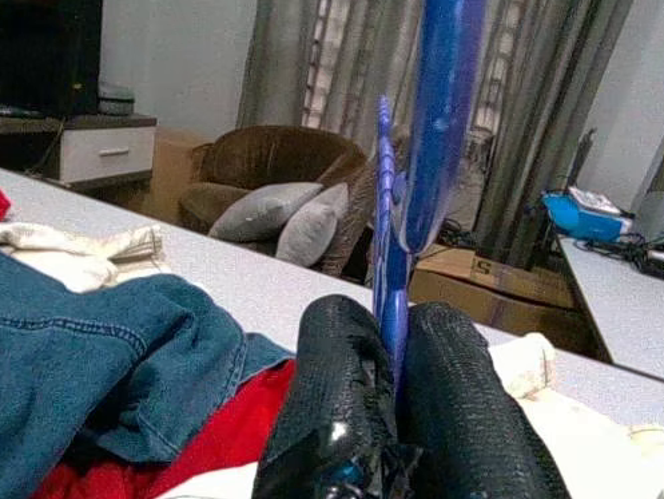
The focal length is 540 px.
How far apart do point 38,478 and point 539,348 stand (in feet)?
1.152

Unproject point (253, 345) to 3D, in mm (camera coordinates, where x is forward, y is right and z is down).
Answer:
(371, -55, 67)

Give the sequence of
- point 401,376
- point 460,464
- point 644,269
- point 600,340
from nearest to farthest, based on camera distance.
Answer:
point 460,464 → point 401,376 → point 600,340 → point 644,269

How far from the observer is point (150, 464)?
296 millimetres

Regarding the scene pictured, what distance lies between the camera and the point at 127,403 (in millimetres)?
304

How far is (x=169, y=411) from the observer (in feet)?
0.985

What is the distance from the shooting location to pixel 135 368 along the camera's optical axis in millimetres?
306

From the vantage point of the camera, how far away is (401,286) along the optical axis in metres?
0.089

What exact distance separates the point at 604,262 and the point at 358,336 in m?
1.238

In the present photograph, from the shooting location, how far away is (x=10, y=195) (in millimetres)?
790

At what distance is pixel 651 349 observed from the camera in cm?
76.4

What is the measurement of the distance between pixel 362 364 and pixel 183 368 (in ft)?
0.854

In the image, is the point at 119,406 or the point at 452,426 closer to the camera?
the point at 452,426

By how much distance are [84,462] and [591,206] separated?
131.1cm

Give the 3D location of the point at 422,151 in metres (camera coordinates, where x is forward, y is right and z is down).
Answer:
(0.063, 0.011, -0.011)

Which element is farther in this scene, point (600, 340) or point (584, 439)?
point (600, 340)

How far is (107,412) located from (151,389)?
0.029 m

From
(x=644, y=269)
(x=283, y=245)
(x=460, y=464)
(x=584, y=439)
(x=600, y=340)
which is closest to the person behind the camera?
(x=460, y=464)

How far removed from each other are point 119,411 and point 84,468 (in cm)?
3.5

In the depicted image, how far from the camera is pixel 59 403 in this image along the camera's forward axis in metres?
0.271

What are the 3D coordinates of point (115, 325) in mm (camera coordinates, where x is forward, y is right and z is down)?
(307, -124, 44)

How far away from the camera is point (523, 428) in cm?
6.5

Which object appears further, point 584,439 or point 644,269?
point 644,269
